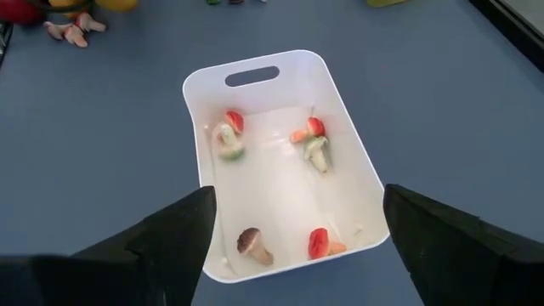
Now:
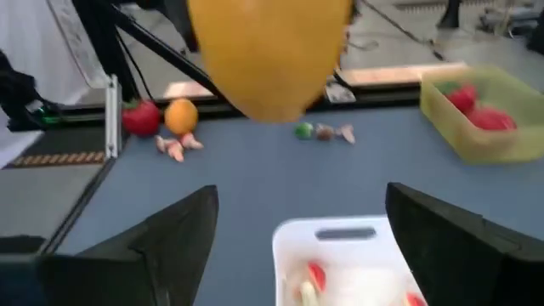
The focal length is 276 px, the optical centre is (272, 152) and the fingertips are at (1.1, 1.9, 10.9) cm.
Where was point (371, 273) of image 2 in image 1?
[282, 111]
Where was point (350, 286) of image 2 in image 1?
[266, 126]
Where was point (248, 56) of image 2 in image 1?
out of view
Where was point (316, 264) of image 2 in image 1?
[234, 112]
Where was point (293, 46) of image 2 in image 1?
out of view
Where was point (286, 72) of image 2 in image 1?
out of view
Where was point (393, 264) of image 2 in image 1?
[299, 100]
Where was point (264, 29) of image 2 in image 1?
out of view
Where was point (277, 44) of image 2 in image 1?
out of view
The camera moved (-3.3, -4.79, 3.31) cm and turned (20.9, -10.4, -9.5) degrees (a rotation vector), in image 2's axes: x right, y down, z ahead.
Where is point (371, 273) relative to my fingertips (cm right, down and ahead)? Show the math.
Match in image 1: (282, 111)
Lens distortion: small
Corrected for the turn = (282, 111) rotated by (-20.9, 10.4, 9.5) degrees = (332, 220)
Shift in y = 220 - 273 = -53 px
Pixels from centre = 220 - 152 = 68 px
Depth = (focal length · move down - pixels from centre · move ahead) / shift = (276 · (-4.79) - 68 · 3.31) / (-53) = (-1322.04 - 225.08) / (-53) = -1547.12 / (-53) = 29.2 cm
Right of the camera = (x - centre x) · depth / focal length = (371 - 272) · 29.2 / 276 = 10.5 cm
Down from the camera = (y - centre y) · depth / focal length = (273 - 152) · 29.2 / 276 = 12.8 cm
Offset = (right, down, depth) - fingertips = (10.5, 12.8, 29.2) - (1.1, 1.9, 10.9) = (9.4, 10.9, 18.3) cm
Would closing now pinch that exact spot? no
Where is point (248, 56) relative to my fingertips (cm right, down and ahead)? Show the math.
Match in image 1: out of view, so can't triangulate
Depth ≈ 10.6 cm
Right of the camera = (x - centre x) · depth / focal length = (248 - 272) · 10.6 / 276 = -0.9 cm
Down from the camera = (y - centre y) · depth / focal length = (56 - 152) · 10.6 / 276 = -3.7 cm
Offset = (right, down, depth) - fingertips = (-0.9, -3.7, 10.6) - (1.1, 1.9, 10.9) = (-2.0, -5.6, -0.3) cm
Would closing now pinch that exact spot? no
